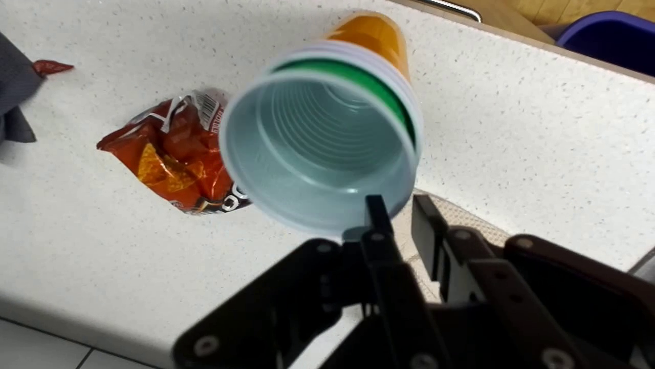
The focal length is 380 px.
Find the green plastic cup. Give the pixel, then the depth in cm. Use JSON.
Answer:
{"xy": [317, 154], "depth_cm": 22.3}

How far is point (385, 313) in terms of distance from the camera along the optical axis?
8.5 centimetres

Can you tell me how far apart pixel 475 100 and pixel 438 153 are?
5.3 cm

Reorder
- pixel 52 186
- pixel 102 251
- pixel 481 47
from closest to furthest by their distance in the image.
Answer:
1. pixel 481 47
2. pixel 52 186
3. pixel 102 251

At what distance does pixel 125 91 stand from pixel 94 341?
48.7 cm

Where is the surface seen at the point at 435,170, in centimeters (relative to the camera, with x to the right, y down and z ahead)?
(9.4, -1.2, 33.4)

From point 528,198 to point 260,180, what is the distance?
250 millimetres

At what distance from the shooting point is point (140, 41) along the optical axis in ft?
1.051

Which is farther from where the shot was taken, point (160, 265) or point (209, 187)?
point (160, 265)

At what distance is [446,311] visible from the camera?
0.094 m

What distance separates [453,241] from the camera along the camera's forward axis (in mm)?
125

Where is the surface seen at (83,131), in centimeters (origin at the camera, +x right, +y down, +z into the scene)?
(-25.3, -5.4, 38.5)

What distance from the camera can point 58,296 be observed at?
0.572m

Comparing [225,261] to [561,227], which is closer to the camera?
[561,227]

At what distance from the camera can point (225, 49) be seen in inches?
12.22

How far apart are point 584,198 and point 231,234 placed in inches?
13.80

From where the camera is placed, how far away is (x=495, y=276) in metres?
0.097

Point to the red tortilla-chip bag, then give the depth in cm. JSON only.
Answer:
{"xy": [176, 154], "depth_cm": 29.2}

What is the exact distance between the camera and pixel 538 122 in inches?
11.60
